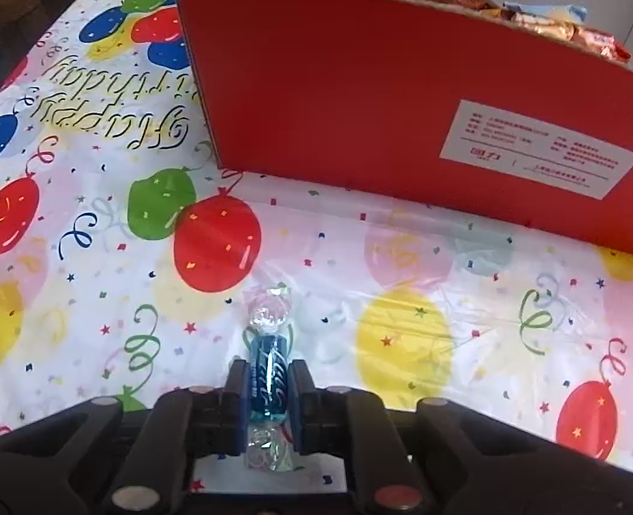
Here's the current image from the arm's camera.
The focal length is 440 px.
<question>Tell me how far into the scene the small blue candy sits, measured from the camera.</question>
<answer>14.0 centimeters</answer>
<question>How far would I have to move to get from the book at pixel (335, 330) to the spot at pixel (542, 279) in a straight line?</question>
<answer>can't see any book</answer>
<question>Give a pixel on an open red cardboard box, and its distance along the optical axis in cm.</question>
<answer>(398, 98), 15.0 centimeters</answer>
